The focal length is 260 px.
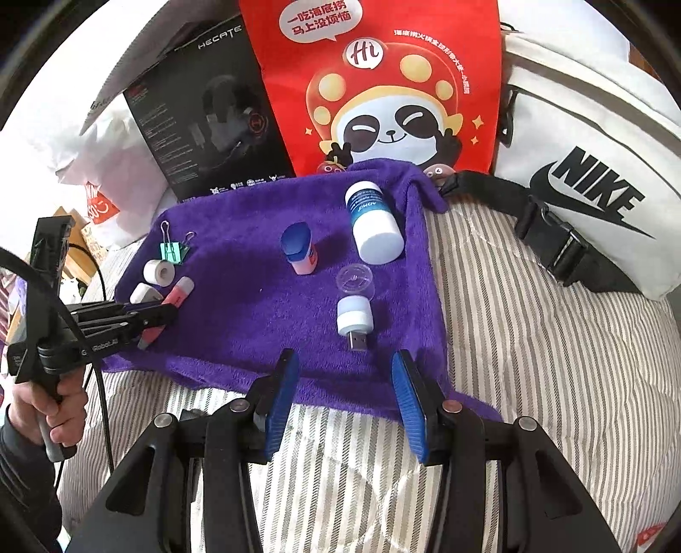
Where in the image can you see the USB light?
(353, 317)

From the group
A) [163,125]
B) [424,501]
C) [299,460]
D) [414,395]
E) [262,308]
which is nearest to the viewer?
[414,395]

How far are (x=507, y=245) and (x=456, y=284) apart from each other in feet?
0.242

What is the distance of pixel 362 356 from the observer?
169mm

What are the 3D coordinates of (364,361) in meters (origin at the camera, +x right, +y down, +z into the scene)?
(0.012, 0.048, 0.167)

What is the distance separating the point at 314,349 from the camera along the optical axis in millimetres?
178

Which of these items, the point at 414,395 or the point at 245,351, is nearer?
the point at 414,395

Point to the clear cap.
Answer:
[356, 278]

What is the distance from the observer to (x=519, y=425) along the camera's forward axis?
0.063 metres

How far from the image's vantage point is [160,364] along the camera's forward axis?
0.500 feet

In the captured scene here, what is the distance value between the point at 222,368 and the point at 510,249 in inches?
9.82

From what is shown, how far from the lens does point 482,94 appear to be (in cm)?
16.9

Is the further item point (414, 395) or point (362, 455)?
point (362, 455)

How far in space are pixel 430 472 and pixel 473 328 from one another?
0.102 meters

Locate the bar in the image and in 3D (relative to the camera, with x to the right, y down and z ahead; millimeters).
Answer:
[170, 306], at (-166, 17, 208)

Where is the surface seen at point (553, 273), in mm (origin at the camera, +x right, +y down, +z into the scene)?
(180, -13, 174)

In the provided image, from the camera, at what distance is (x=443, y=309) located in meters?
0.183

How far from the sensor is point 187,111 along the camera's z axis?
21.9cm

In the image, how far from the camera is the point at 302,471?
133mm

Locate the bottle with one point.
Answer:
[375, 223]

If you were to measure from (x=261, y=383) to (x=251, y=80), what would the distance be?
28.3 centimetres
